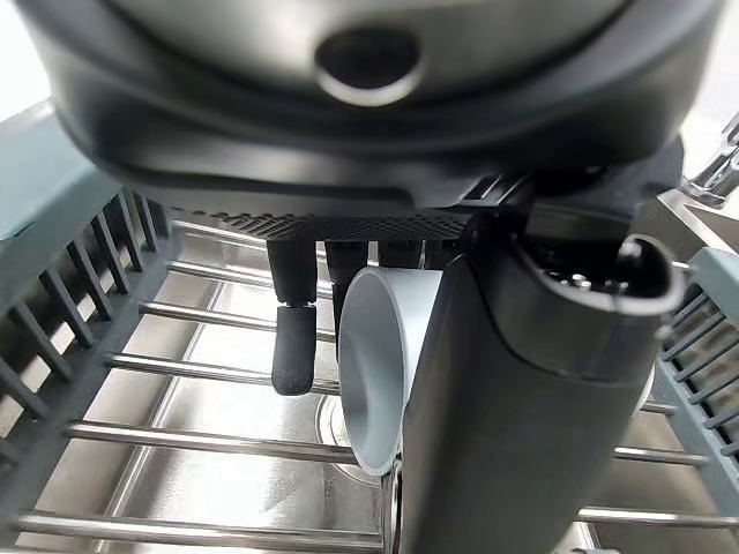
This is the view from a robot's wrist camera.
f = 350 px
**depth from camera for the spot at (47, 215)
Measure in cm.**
roughly 10.5cm

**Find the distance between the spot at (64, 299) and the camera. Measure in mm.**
roughly 125mm

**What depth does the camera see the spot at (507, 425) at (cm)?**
roughly 6.2cm

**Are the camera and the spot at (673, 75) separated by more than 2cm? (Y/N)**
Y

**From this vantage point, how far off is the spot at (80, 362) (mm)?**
roughly 139mm

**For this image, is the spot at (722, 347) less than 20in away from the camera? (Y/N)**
Y

